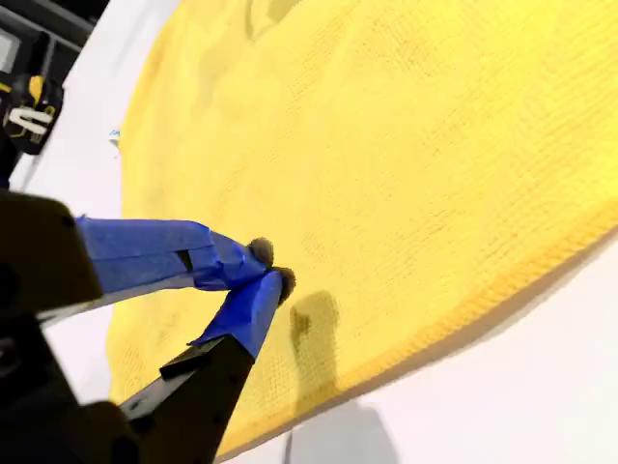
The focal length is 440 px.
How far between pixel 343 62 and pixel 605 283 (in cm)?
12.3

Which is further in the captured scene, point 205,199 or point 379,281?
point 205,199

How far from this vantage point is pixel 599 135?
0.104 meters

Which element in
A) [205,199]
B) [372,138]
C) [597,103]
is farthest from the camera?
[205,199]

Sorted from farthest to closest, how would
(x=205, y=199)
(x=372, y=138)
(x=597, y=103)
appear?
(x=205, y=199) > (x=372, y=138) > (x=597, y=103)

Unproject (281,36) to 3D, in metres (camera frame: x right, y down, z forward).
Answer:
(-0.015, -0.094, 0.210)

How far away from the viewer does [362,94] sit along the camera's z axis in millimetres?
165

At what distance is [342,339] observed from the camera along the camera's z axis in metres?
0.148

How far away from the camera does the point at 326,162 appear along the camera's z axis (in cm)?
17.1

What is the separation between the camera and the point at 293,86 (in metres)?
0.197

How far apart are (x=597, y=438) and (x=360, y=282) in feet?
0.247

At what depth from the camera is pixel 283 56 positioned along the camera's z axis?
207 mm

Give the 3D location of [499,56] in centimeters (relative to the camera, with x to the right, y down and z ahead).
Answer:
(5.6, -5.2, 13.1)

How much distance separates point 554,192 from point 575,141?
0.014m

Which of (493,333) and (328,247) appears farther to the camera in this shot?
(328,247)

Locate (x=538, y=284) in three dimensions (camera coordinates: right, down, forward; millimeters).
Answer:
(57, 14, 111)

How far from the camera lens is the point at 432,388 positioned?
124mm

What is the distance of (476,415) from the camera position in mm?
114

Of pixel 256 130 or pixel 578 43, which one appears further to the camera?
pixel 256 130

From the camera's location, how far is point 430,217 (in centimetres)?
13.4

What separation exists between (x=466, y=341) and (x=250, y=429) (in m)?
0.094

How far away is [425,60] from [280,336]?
113 mm
